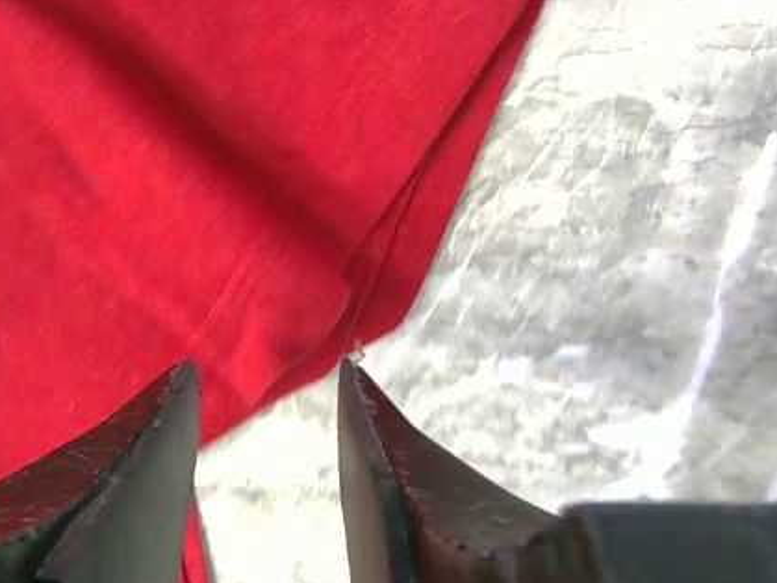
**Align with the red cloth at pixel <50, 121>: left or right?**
left

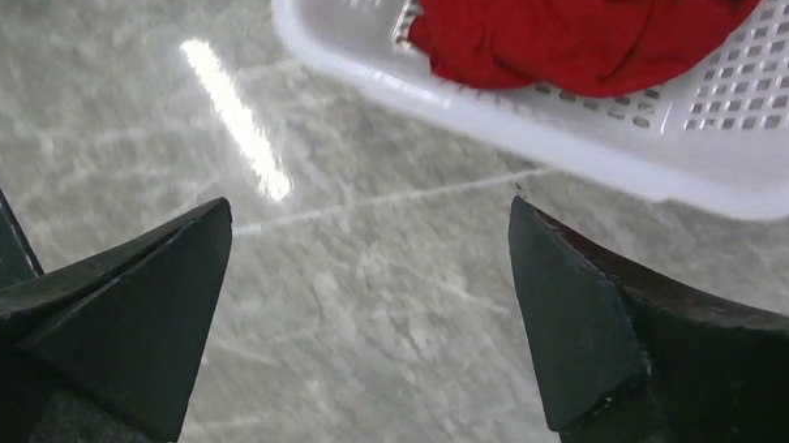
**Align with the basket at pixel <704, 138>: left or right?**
right

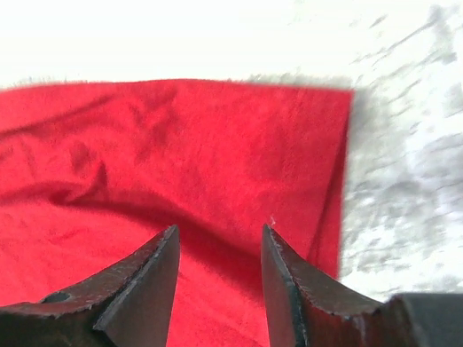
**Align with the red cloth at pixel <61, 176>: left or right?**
left

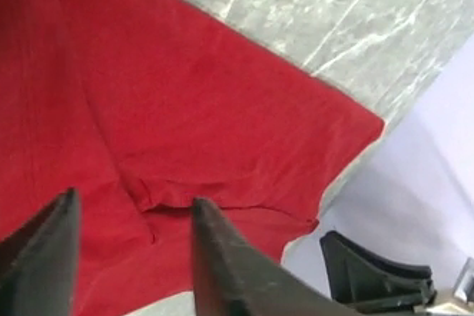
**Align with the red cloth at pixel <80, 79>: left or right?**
left

